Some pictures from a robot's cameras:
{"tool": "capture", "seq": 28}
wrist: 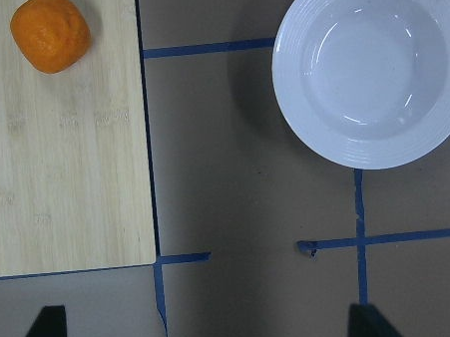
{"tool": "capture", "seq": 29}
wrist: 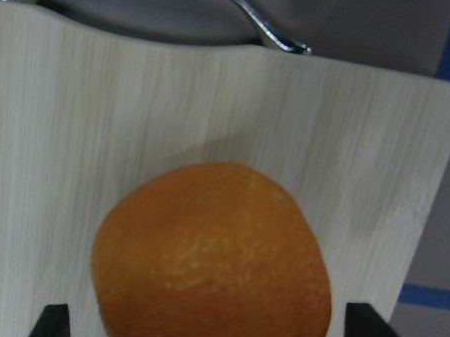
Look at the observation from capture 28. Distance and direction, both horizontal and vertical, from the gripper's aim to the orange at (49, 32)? 4.9 inches to the left and 5.4 inches up
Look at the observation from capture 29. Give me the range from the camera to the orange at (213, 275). 4.5 inches
